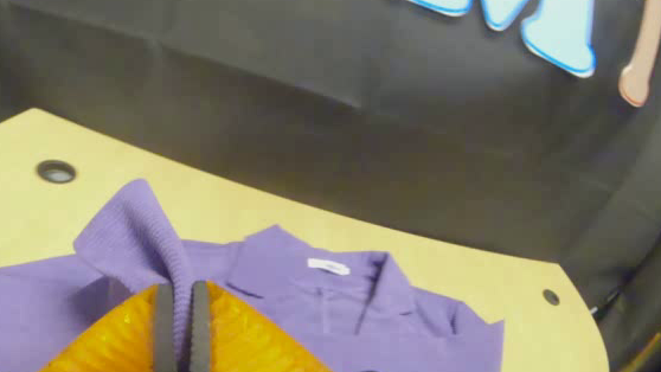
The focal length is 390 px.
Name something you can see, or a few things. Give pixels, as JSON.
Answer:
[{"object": "sleeve", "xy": [133, 237]}]

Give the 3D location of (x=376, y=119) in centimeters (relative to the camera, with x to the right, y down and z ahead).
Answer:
(6.9, -10.5, 54.3)

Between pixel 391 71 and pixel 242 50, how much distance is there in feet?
0.694

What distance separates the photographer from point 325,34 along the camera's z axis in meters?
0.470

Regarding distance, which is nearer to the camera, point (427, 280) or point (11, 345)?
point (11, 345)

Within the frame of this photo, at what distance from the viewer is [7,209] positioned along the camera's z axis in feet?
0.977

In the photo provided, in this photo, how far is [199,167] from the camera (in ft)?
1.912

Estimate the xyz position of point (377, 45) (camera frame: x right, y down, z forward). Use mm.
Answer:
(74, -205, 481)

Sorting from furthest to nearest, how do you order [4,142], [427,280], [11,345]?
[427,280] > [4,142] > [11,345]

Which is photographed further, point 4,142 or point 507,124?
point 507,124

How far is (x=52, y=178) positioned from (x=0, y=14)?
1.351ft

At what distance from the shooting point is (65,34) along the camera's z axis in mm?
449

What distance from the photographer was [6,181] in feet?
1.078

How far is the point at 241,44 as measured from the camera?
1.546 feet

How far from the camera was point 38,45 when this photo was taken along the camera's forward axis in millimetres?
454

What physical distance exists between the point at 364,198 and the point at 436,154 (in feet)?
0.456

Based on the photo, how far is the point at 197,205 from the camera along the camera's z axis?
1.578 feet

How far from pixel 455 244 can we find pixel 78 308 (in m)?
0.606
